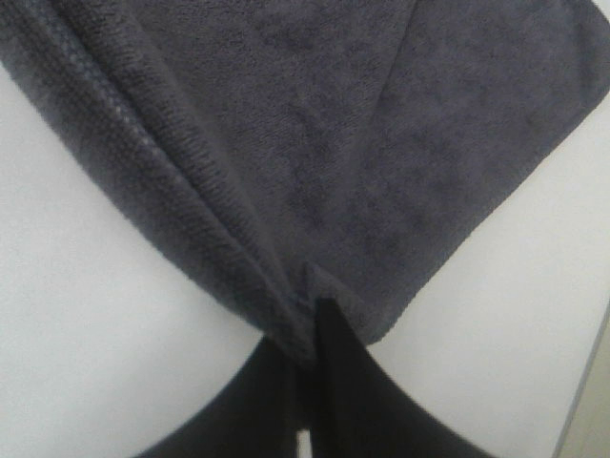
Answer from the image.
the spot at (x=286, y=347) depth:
9.2 centimeters
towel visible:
yes
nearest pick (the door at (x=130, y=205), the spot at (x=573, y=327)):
door not visible
